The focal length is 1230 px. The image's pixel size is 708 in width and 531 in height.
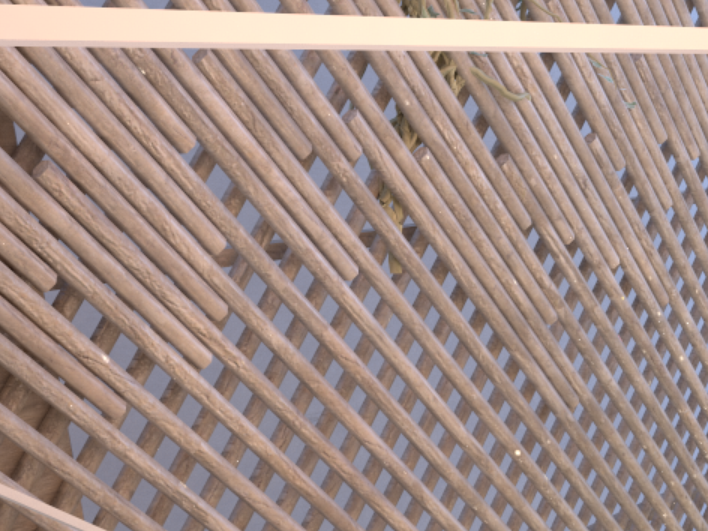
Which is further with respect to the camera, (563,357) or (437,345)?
(563,357)

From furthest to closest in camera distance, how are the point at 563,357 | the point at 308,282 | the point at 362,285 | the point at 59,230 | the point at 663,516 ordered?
the point at 308,282 > the point at 663,516 > the point at 563,357 > the point at 362,285 > the point at 59,230

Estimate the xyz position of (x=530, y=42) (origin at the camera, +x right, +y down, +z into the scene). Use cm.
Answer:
(6, -7, 47)

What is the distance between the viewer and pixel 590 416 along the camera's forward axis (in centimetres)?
287

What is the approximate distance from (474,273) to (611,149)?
1.68ft

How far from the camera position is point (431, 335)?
7.99 ft

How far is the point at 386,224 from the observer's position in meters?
2.35

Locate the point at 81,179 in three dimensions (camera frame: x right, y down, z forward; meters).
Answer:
(-0.38, -0.10, 1.90)

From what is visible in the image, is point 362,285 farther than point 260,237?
Yes

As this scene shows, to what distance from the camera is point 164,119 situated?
2007 millimetres

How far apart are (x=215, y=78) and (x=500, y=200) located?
2.36ft

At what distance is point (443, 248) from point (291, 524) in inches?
24.4

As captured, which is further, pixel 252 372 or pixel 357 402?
pixel 357 402

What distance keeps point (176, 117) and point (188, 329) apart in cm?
30

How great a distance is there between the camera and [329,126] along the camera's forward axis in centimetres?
226

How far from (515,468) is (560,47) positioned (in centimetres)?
234

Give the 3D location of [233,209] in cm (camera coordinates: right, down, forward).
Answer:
(-19, -8, 217)

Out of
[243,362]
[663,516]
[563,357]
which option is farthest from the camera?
[663,516]

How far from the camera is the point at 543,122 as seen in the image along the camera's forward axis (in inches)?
106

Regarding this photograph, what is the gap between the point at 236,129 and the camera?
2103mm

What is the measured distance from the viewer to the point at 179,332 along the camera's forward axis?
2.01 metres

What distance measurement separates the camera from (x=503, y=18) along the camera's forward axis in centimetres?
260

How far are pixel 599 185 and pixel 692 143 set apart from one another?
0.39m
